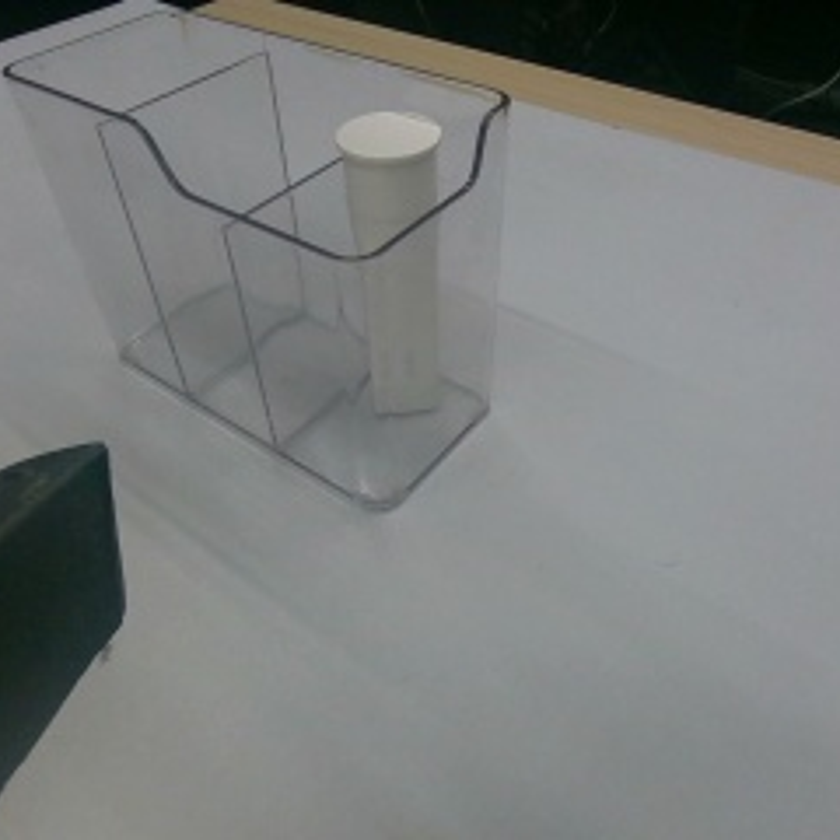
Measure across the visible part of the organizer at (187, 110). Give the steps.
True size ~ 12.9 cm
Edge pixels: (61, 204), (495, 315)
Size in pixels = sqrt((495 - 61)**2 + (315 - 204)**2) = 448 px
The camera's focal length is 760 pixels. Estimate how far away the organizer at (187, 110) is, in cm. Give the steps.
Depth = focal length * true size / size in pixels = 760 * 12.9 / 448 = 21.9 cm
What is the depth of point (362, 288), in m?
0.160
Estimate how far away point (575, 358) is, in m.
0.262
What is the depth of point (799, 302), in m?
0.279
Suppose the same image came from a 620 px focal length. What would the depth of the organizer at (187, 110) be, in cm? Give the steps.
Depth = focal length * true size / size in pixels = 620 * 12.9 / 448 = 17.9 cm
